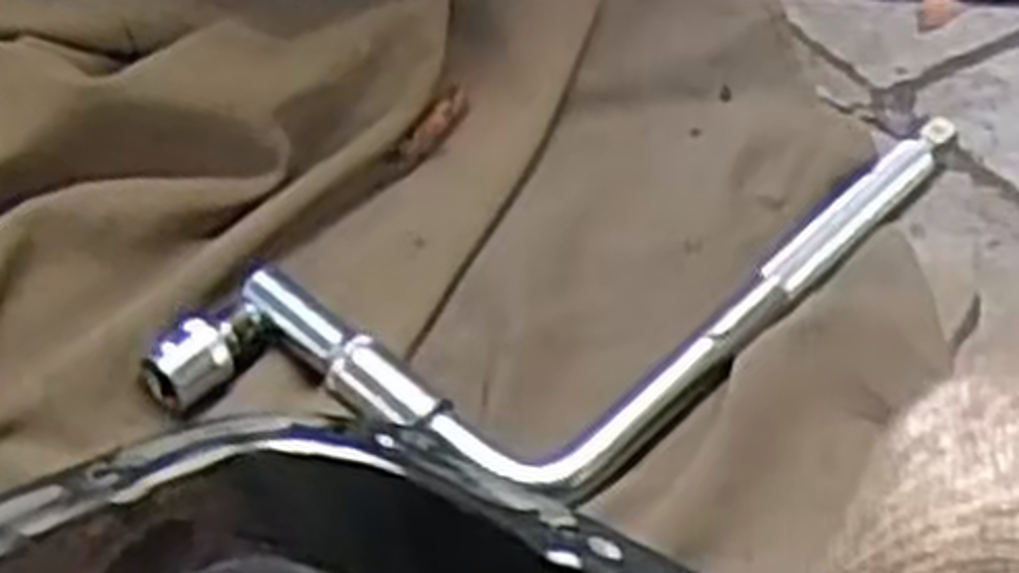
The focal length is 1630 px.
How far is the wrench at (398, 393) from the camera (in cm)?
55.7
